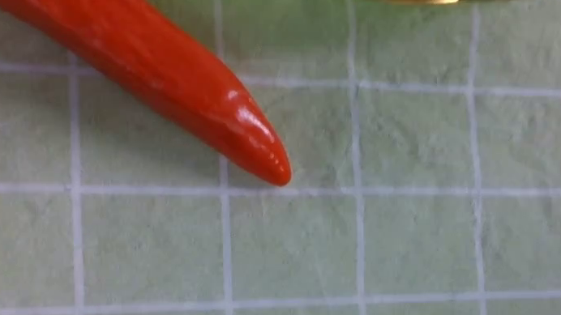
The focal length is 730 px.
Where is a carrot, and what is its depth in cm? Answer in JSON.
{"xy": [75, 1], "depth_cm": 21.6}
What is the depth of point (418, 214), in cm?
27.1
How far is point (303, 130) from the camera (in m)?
0.261
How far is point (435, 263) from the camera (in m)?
0.272
